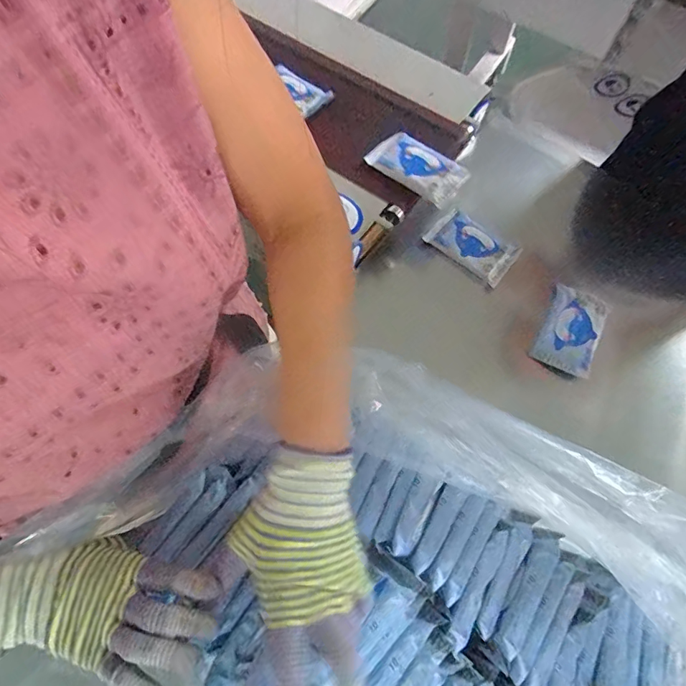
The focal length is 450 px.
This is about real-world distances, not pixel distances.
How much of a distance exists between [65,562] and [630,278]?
1.010 m

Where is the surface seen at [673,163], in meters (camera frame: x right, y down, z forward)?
(0.556, -0.301, 0.759)

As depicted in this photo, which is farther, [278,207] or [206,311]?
[278,207]

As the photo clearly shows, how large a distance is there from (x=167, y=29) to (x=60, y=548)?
14.73 inches

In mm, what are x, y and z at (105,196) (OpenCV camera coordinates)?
(-112, -69, 212)

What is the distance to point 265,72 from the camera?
275 millimetres

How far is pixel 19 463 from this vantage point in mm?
247

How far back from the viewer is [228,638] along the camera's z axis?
1.126 feet

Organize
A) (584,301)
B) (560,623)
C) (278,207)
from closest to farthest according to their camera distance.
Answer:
(278,207) → (560,623) → (584,301)

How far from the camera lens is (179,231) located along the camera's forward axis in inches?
9.63

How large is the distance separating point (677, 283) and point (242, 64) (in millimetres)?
908

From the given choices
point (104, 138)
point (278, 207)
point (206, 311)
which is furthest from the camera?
point (278, 207)

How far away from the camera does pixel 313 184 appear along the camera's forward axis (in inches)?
12.48

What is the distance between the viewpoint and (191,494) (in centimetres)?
41.3

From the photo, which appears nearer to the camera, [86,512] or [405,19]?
[86,512]

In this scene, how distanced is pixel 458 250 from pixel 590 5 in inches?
30.32

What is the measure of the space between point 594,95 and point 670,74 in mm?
190

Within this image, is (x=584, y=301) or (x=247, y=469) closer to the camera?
(x=247, y=469)

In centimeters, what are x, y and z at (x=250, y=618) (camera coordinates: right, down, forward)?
(-7.2, 21.5, 35.2)

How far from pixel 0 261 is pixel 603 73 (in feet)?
4.279

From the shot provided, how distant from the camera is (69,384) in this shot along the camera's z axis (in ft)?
0.802

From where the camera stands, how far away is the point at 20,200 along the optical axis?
0.187 meters

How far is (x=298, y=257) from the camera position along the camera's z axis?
338mm
